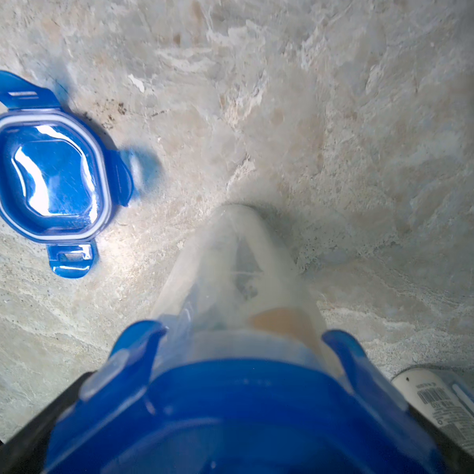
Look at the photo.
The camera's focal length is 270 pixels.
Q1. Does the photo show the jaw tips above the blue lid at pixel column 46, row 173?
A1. No

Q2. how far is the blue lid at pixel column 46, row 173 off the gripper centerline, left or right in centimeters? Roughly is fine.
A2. Left by 12 centimetres

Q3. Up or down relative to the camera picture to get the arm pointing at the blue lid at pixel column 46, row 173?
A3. Up

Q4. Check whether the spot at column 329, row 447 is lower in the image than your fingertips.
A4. Yes

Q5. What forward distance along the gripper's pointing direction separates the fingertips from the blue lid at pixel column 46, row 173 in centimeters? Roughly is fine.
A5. 12 centimetres

